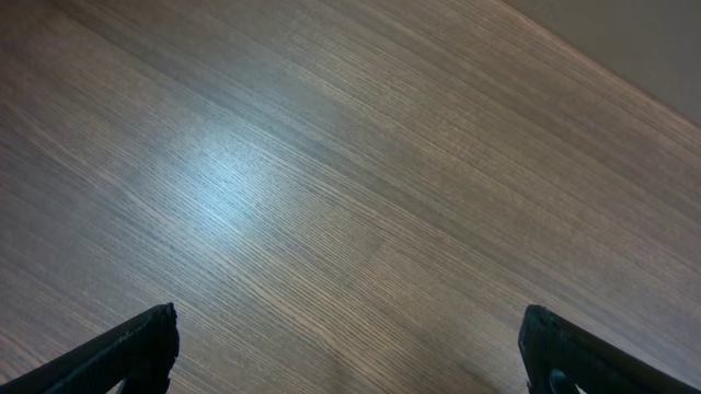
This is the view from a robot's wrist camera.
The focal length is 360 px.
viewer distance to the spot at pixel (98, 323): 273 millimetres.
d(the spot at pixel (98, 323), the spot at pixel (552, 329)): 317 millimetres.
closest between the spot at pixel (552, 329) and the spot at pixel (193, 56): The spot at pixel (552, 329).
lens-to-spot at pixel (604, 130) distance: 355 millimetres.
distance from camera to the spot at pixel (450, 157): 333 millimetres.
